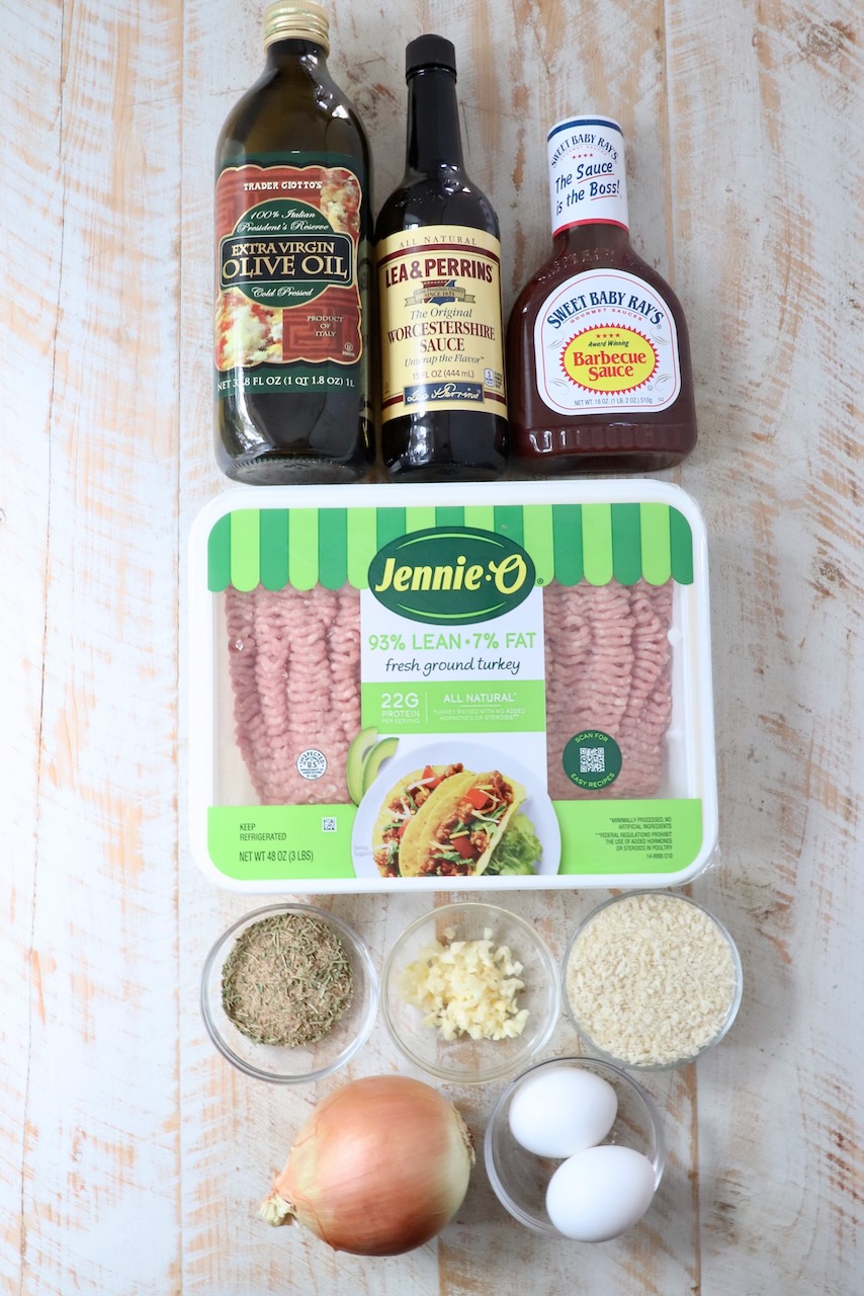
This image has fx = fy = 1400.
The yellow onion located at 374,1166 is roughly 0.087 meters across.
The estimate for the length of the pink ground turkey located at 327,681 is 0.232 meters.
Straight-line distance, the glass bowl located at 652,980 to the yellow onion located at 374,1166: 0.170 meters.
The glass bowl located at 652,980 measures 0.094 meters across.
